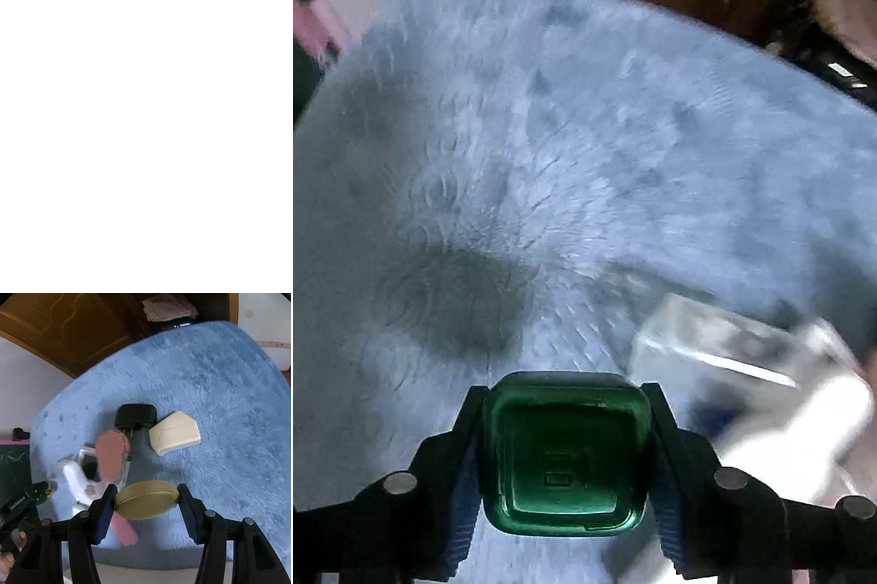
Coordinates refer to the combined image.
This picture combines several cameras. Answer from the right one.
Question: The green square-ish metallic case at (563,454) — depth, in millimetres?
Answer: 90 millimetres from the camera.

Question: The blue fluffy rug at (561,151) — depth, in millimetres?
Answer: 214 millimetres from the camera.

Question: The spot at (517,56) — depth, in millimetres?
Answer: 223 millimetres from the camera.

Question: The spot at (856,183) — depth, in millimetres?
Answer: 250 millimetres from the camera.

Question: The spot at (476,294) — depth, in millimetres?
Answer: 191 millimetres from the camera.

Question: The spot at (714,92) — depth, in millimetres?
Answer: 243 millimetres from the camera.

